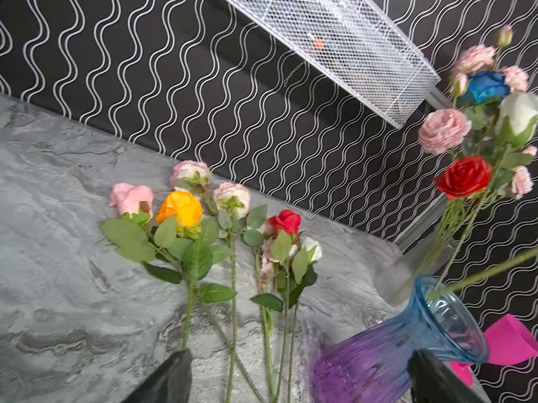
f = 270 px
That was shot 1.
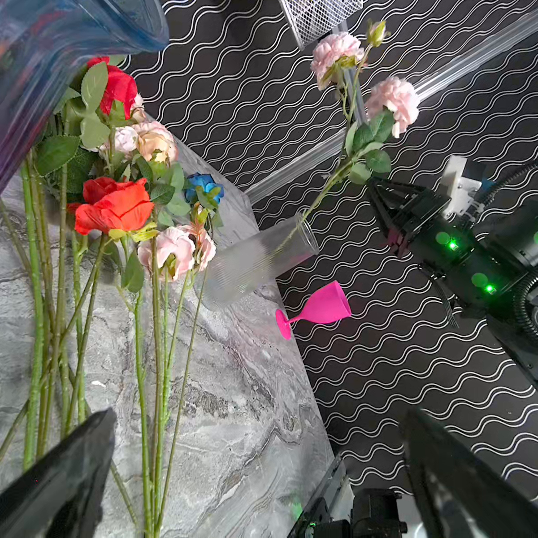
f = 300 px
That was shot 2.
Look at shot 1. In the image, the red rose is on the right.
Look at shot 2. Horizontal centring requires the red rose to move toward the right.
